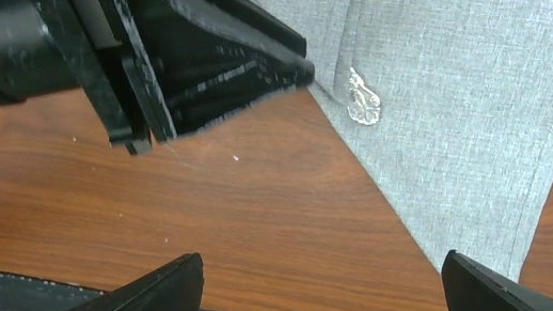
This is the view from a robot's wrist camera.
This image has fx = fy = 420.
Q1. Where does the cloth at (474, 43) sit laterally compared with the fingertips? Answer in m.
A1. Right 0.111 m.

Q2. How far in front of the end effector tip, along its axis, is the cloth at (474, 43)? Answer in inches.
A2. About 8.3 in.

